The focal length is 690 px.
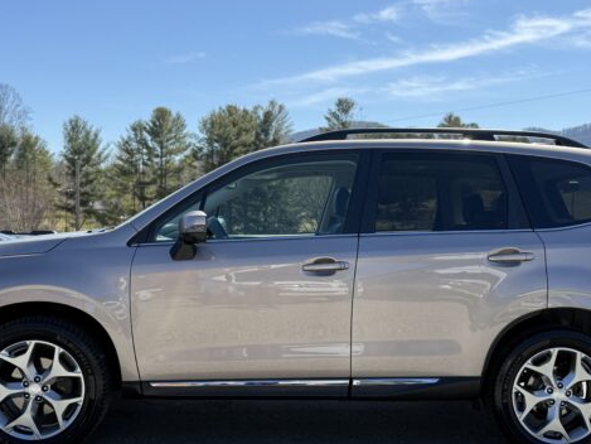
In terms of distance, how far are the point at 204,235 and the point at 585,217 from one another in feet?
7.61

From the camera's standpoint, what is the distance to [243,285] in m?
4.03

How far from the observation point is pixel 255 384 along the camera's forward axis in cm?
404

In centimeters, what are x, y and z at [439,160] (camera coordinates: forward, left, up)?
(439, -90, 38)

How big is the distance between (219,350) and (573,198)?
236cm

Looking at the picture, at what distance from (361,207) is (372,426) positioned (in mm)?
1668

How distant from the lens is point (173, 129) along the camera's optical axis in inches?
2698

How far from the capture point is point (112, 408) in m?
5.28

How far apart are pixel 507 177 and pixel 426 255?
2.54 feet

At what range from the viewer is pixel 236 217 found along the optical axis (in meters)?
4.28

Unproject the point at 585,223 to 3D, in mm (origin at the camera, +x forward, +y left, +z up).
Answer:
(4245, -1763, -13)

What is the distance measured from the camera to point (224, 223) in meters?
4.25

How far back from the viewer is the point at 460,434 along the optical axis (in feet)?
15.5

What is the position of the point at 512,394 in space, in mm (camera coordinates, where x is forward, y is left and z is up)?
(4106, -1287, -1022)

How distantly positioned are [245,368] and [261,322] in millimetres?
294

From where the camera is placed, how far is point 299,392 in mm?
4050

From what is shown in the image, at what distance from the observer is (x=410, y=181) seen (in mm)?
4333

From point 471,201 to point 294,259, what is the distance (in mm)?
1175
